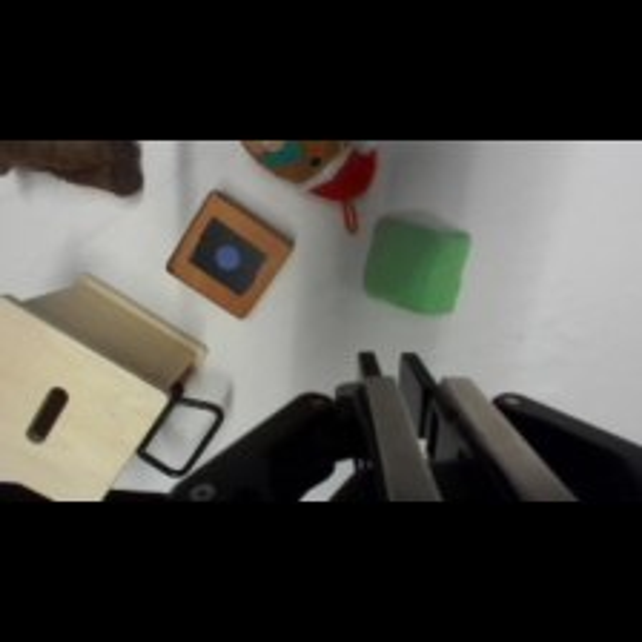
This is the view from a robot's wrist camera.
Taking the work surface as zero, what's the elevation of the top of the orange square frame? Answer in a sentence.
Its top is 38 mm up.
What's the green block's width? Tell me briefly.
Around 94 mm across.
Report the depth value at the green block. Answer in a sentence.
Its depth is about 324 mm.
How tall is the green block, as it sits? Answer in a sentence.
Its top is 48 mm up.
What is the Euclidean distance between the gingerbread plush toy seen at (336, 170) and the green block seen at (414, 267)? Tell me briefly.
~111 mm
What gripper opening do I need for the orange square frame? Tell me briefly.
Approximately 86 mm.
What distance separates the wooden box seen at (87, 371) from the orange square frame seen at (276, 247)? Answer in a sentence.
They're about 191 mm apart.
